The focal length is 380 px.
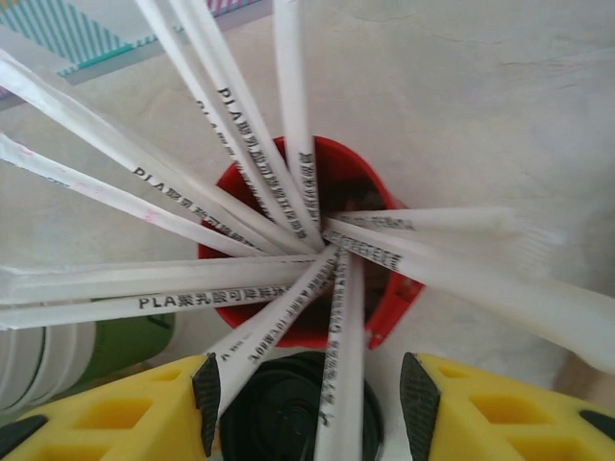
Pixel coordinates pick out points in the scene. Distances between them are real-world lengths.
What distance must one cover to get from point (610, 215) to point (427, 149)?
0.361 feet

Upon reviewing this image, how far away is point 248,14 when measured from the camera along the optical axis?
348 millimetres

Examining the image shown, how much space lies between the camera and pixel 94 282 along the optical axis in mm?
148

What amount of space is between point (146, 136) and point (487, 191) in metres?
0.309

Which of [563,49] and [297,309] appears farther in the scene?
[563,49]

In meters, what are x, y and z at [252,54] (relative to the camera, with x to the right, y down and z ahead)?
(-0.044, -0.155, 0.327)

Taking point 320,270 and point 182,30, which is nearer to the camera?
point 182,30

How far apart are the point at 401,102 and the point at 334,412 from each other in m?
0.222

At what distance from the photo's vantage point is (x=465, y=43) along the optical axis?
0.253 metres

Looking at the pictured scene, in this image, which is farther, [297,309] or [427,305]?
[427,305]

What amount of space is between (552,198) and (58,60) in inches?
20.55

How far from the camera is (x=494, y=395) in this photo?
0.069 meters

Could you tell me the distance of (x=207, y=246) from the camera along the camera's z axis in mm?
180

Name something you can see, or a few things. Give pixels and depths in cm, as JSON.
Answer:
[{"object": "round black lid", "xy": [283, 427], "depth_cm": 22.9}, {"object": "glossy red cup", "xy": [332, 178], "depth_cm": 19.8}]

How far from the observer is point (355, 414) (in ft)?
0.369

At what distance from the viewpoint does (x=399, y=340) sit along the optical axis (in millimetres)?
250

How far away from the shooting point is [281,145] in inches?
6.74

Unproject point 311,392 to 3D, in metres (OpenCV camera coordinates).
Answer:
(0.005, 0.093, 0.217)
